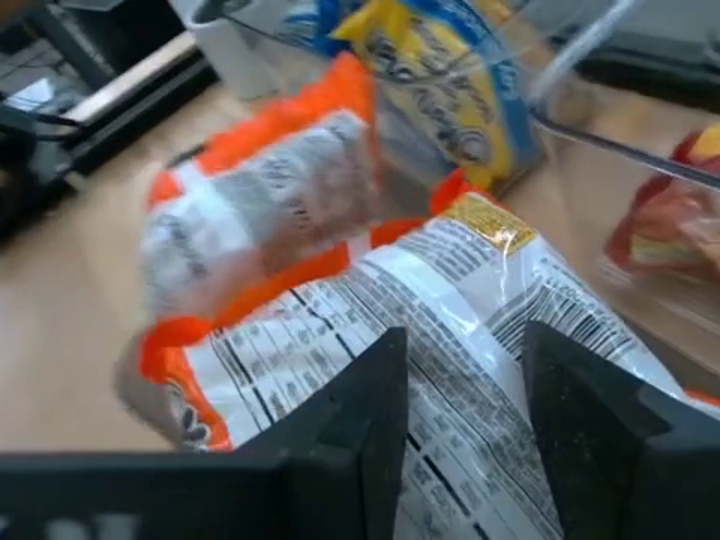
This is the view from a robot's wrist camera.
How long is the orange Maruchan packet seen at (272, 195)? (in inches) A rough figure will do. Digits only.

3

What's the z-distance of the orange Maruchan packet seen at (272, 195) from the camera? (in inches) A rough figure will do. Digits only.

6

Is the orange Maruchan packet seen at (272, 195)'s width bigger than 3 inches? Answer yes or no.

no

